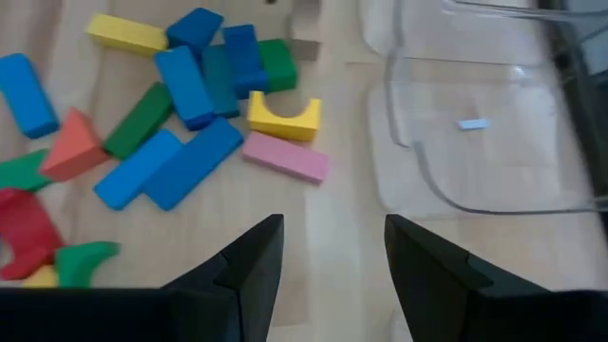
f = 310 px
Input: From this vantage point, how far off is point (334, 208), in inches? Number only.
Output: 11.0
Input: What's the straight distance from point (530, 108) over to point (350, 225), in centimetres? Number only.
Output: 24.4
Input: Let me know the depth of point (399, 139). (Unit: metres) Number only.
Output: 0.305
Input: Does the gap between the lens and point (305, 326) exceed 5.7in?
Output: yes
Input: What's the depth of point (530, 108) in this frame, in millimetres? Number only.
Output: 335
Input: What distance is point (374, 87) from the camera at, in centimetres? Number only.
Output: 31.7
